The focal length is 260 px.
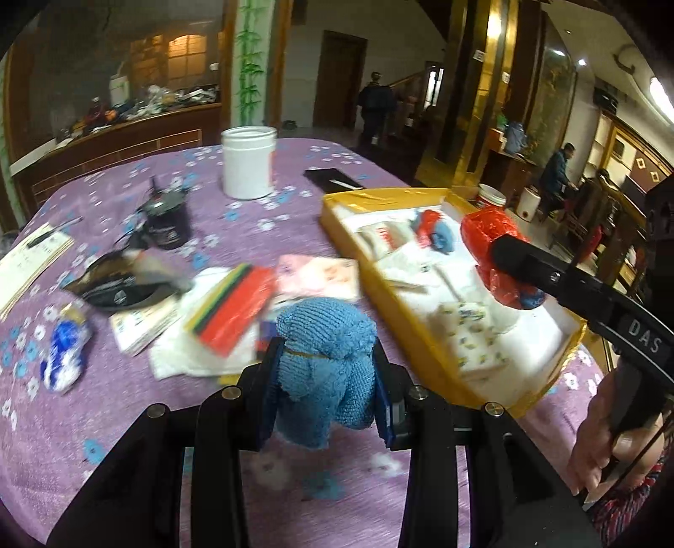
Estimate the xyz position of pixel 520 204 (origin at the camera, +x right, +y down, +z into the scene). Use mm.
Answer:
(2516, -914, 2523)

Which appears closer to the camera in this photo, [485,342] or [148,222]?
[485,342]

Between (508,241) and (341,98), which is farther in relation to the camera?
(341,98)

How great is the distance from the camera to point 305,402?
0.08 metres

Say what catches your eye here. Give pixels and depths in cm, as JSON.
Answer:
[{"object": "rolled blue knitted cloth", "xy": [327, 363], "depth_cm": 8.8}, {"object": "black motor", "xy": [167, 219], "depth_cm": 25.6}, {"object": "white jar", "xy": [249, 162], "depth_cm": 34.7}, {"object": "phone", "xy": [333, 179], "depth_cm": 46.4}, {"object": "yellow box", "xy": [426, 367], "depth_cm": 17.7}, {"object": "pink pack", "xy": [318, 276], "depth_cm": 23.4}]

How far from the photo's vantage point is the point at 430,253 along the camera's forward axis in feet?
1.04

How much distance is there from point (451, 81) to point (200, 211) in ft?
7.29

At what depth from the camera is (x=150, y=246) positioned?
0.27m

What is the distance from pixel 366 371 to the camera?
9.0cm

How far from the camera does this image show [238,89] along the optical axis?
1023mm

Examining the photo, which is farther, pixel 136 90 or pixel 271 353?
pixel 136 90

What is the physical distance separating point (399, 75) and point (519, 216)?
330.8cm

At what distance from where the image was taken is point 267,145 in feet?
1.14

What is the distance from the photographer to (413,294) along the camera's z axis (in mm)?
260

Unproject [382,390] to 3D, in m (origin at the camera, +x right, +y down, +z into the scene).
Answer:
(0.020, 0.039, 0.080)

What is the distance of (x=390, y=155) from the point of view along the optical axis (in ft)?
9.17

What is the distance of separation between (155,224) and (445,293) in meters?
0.34

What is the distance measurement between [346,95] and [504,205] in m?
3.55
